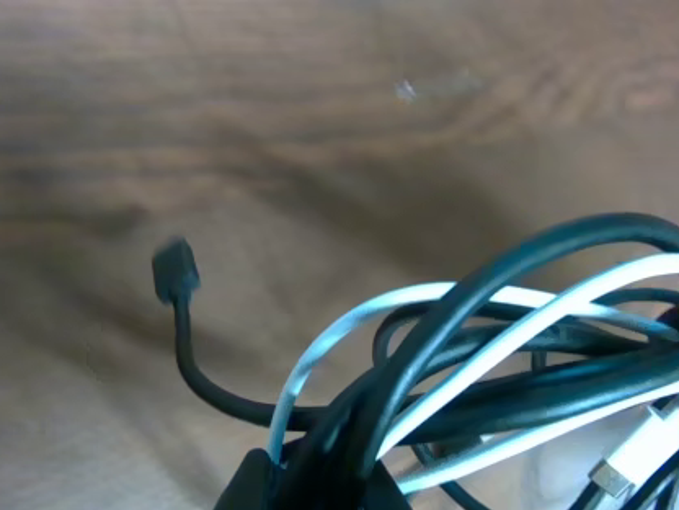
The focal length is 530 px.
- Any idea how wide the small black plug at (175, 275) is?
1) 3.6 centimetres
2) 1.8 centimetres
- 2) 1.8 centimetres
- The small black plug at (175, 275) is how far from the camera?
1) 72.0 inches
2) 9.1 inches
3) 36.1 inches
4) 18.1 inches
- 2) 9.1 inches
